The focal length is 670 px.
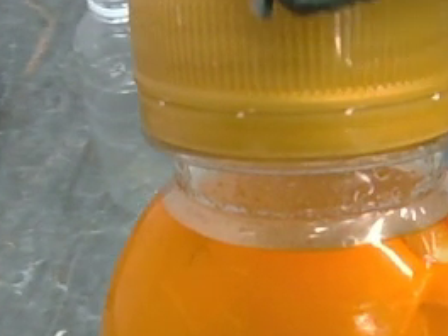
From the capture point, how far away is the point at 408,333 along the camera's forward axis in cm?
6.9

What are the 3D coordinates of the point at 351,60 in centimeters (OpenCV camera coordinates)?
(1.2, -1.0, 6.4)

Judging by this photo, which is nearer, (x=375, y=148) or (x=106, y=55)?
(x=375, y=148)

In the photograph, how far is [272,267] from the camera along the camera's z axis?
7.0 centimetres

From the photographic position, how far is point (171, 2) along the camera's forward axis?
67 mm

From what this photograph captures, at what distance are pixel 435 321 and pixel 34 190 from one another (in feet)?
1.768

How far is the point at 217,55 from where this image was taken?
0.216ft

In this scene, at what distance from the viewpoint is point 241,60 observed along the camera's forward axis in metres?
0.065

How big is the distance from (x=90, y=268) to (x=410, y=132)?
1.592ft

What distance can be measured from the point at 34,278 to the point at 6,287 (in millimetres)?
21

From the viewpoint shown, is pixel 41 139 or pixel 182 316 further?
pixel 41 139

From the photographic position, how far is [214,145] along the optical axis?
0.227ft

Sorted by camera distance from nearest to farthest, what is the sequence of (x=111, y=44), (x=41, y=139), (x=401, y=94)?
1. (x=401, y=94)
2. (x=111, y=44)
3. (x=41, y=139)

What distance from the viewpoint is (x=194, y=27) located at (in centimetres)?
6.6

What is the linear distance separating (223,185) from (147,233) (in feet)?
0.050

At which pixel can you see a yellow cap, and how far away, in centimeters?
(304, 53), 6.4 centimeters

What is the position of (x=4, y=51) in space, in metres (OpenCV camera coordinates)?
(-0.204, -0.107, 0.689)

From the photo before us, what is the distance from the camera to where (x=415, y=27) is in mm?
65
